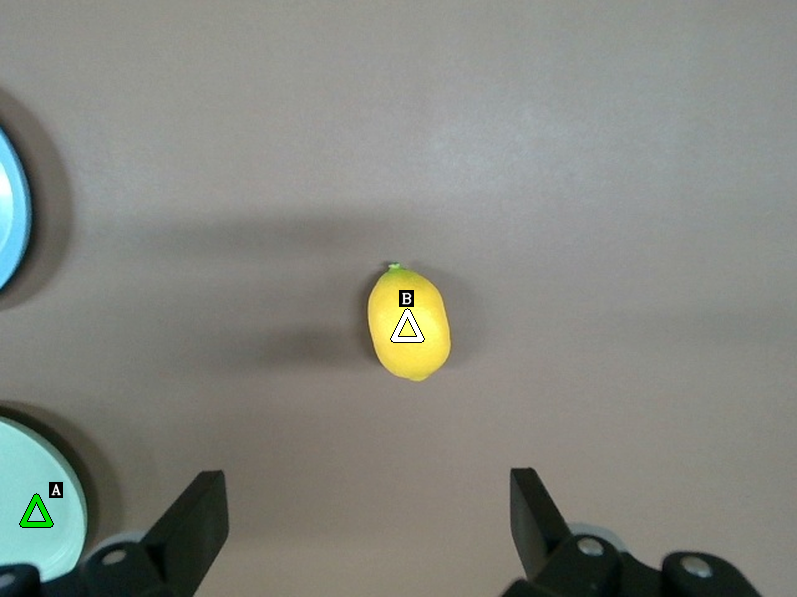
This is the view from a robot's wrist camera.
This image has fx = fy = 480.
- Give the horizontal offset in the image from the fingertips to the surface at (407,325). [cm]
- 1.7cm right
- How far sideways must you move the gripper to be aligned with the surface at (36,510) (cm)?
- 32.1cm left
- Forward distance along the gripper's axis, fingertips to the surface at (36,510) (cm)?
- 26.0cm
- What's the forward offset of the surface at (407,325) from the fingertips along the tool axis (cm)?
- 18.4cm
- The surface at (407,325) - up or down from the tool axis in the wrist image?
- Up
